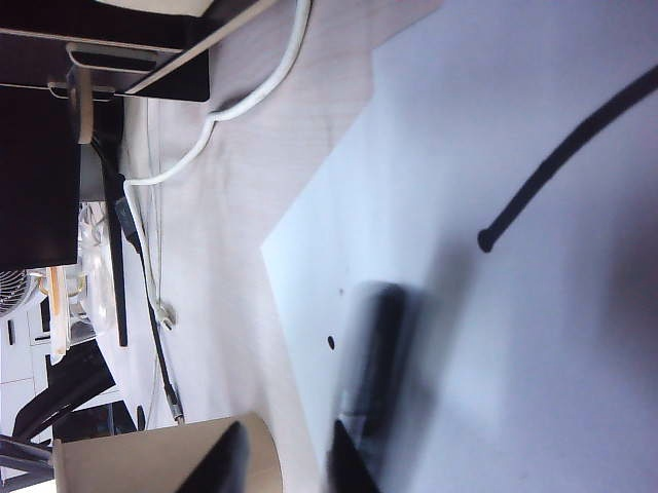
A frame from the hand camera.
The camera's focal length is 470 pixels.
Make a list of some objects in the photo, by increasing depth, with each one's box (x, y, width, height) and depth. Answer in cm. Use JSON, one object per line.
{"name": "white paper sheet", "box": [262, 0, 396, 492], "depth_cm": 10.8}
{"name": "black cable", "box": [477, 66, 181, 187], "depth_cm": 10.9}

